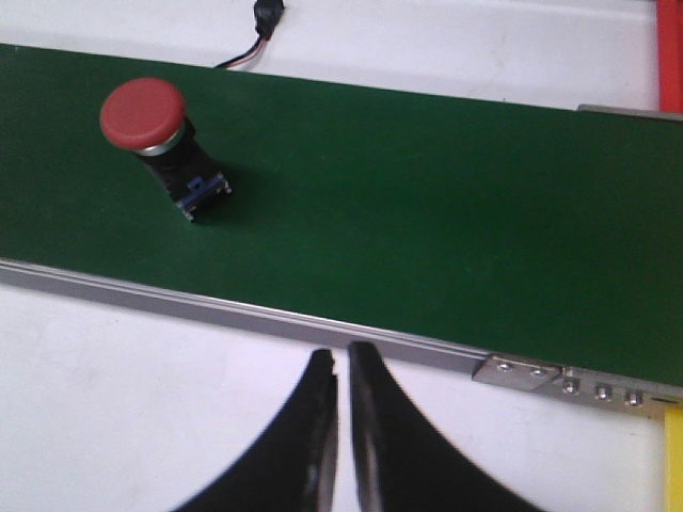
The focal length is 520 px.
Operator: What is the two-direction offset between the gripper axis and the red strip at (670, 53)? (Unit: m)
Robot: Right: 0.219m, up: 0.066m
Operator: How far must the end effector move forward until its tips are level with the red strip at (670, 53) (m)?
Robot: Roughly 0.283m
